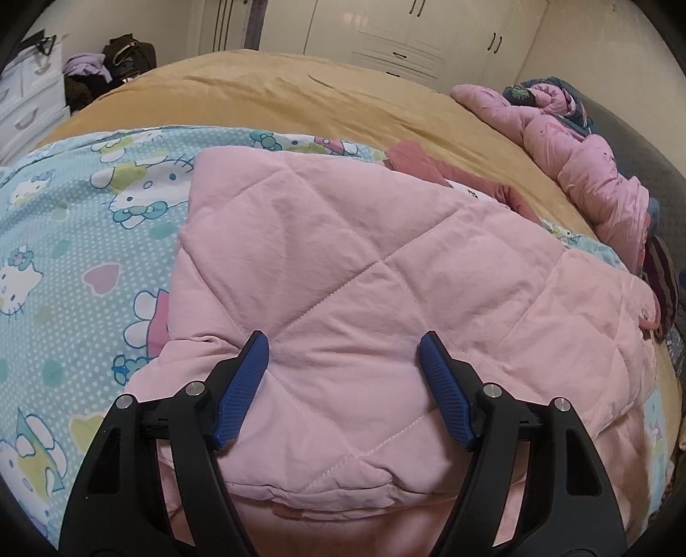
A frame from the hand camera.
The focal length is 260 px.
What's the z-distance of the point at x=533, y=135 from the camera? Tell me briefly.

Somewhere near 0.785 metres.

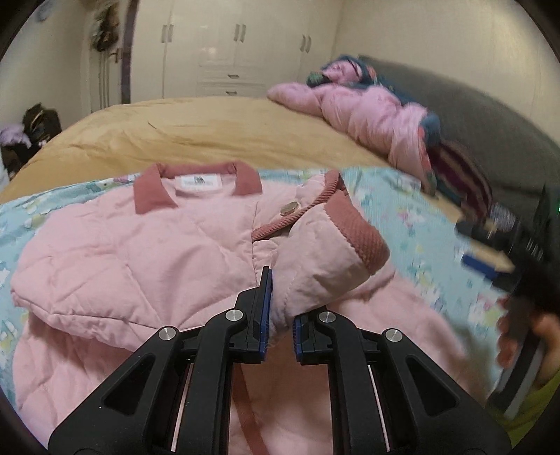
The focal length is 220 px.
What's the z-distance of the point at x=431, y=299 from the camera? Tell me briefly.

Somewhere near 0.270 metres.

